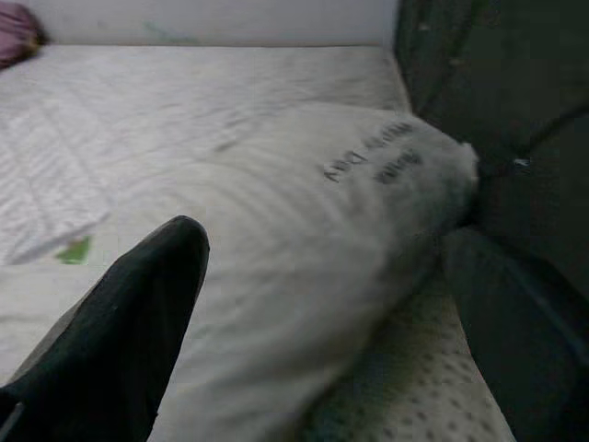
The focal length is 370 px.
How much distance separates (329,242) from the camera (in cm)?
34.6

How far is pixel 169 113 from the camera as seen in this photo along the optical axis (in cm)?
90.0

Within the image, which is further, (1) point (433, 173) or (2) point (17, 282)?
(1) point (433, 173)

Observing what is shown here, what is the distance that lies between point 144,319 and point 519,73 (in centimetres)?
43.5

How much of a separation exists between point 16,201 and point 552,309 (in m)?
0.797

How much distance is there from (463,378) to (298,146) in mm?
305

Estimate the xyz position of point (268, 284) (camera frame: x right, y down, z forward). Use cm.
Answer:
(-2.3, 5.6, 31.4)

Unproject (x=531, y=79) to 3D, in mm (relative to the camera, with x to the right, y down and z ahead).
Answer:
(226, -133, 355)

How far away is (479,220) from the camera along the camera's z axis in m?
0.468

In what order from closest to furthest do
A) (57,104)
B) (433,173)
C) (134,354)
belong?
(134,354), (433,173), (57,104)

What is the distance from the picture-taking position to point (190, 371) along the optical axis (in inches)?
10.87

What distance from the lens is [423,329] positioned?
17.17 inches

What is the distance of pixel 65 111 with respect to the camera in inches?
36.43

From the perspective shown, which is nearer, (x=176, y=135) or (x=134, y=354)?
(x=134, y=354)

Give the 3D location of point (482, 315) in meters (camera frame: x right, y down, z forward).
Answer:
(0.043, 0.022, 0.085)

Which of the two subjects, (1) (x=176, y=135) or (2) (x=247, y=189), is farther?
(1) (x=176, y=135)

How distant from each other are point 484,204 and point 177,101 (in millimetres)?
783

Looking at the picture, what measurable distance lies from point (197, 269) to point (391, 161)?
36.3 cm

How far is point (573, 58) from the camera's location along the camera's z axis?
11.71 inches

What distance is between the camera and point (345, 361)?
334 mm

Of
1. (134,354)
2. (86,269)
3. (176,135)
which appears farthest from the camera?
(176,135)

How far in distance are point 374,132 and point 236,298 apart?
271 millimetres

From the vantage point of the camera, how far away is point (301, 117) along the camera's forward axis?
507 mm
